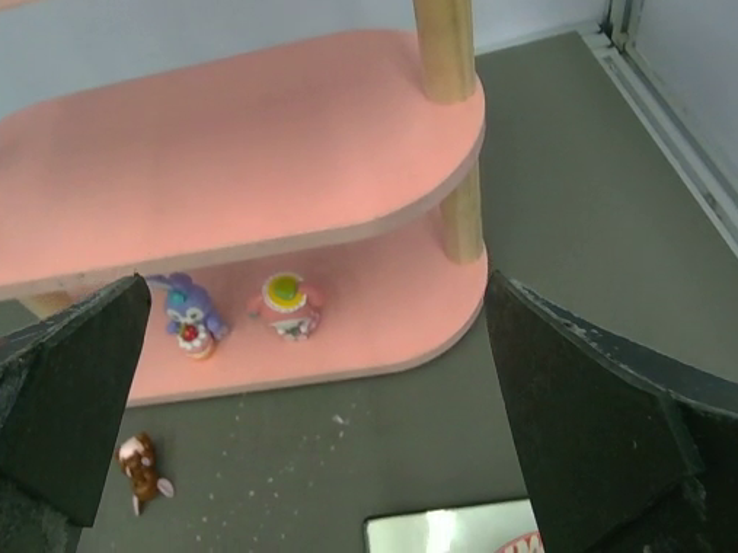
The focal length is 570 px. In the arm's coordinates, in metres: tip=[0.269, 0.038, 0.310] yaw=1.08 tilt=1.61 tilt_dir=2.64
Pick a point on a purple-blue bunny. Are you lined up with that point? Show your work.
Purple-blue bunny: pixel (189, 306)
Spot straight below the gripper: (383, 436)
Gap right in the picture ≈ -0.157 m
Gap up in the picture ≈ 0.153 m
Picture right, in the arm's axes = (cos(yaw), sin(yaw)) = (cos(1.08), sin(1.08)) = (0.471, 0.882)
Picture up, in the arm's axes = (-sin(yaw), cos(yaw)) = (-0.882, 0.471)
Move = gap right · picture right + gap up · picture up = -0.157 · (0.471, 0.882) + 0.153 · (-0.882, 0.471) = (-0.209, -0.066) m
Target = tip + move = (0.269, 0.038) + (-0.209, -0.066) = (0.060, -0.028) m
Distance to move = √((-0.209)² + (-0.066)²) = 0.219 m
Lined up (within 0.02 m)? 0.219 ≥ 0.02, so no
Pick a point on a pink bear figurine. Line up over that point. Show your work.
Pink bear figurine: pixel (290, 304)
Spot straight below the gripper: (383, 436)
Gap right in the picture ≈ -0.075 m
Gap up in the picture ≈ 0.141 m
Picture right, in the arm's axes = (cos(yaw), sin(yaw)) = (cos(1.08), sin(1.08)) = (0.471, 0.882)
Picture up, in the arm's axes = (-sin(yaw), cos(yaw)) = (-0.882, 0.471)
Move = gap right · picture right + gap up · picture up = -0.075 · (0.471, 0.882) + 0.141 · (-0.882, 0.471) = (-0.160, 0.000) m
Target = tip + move = (0.269, 0.038) + (-0.160, 0.000) = (0.109, 0.038) m
Distance to move = √((-0.160)² + 0.000²) = 0.160 m
Lined up before the move (within 0.02 m)? 0.160 ≥ 0.02, so no
